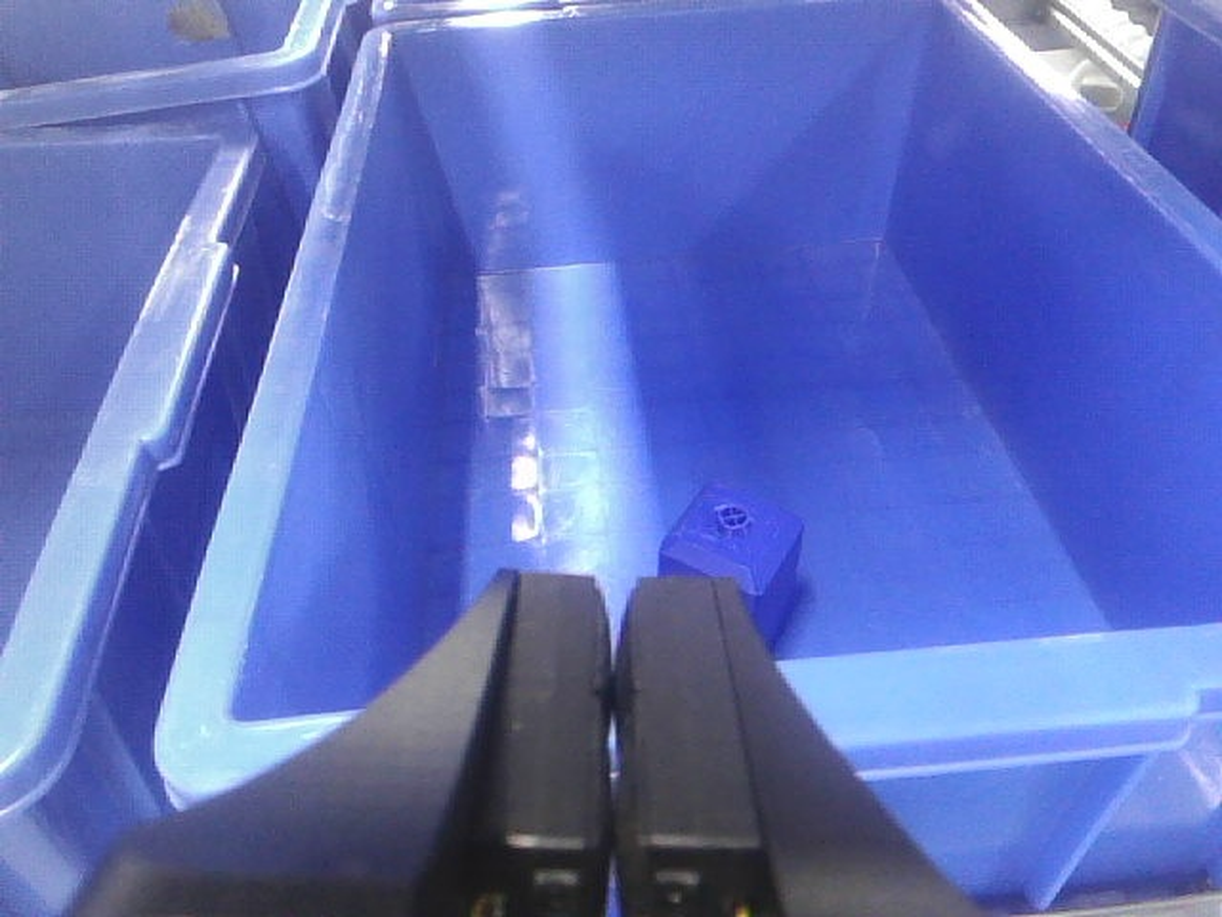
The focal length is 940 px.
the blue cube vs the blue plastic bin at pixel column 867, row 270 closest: the blue cube
